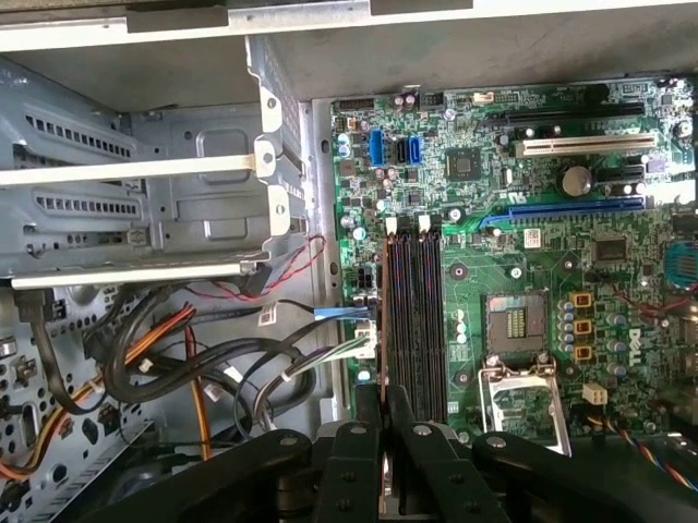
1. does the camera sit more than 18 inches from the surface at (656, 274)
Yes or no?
no
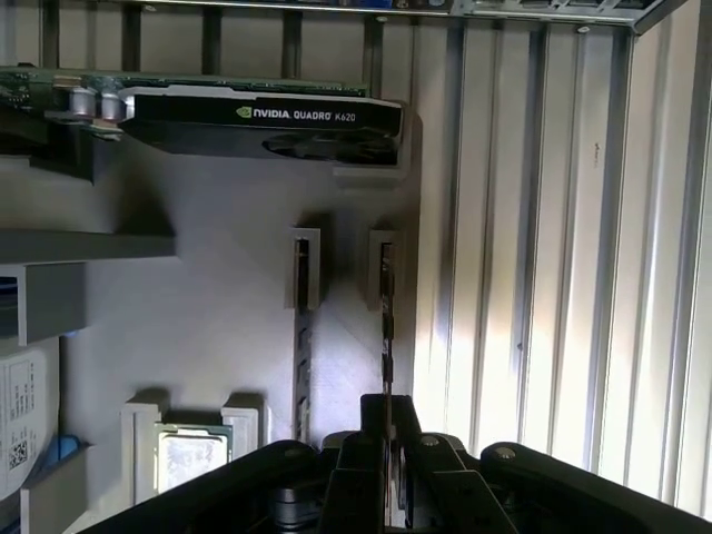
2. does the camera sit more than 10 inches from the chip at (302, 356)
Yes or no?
no
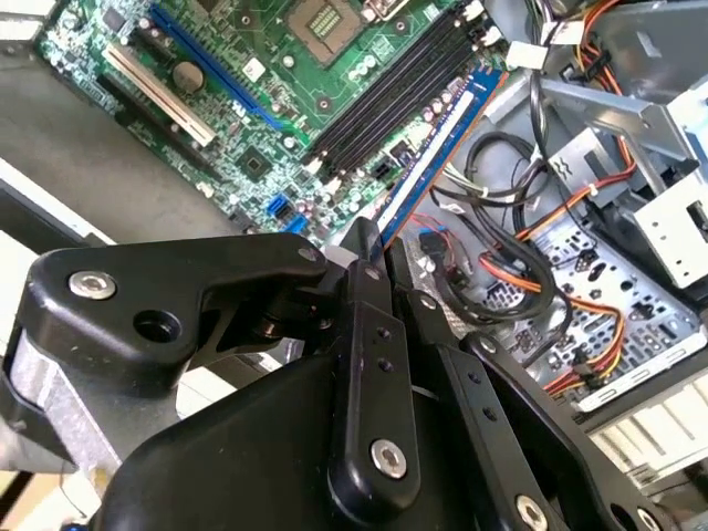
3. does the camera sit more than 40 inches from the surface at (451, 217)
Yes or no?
no
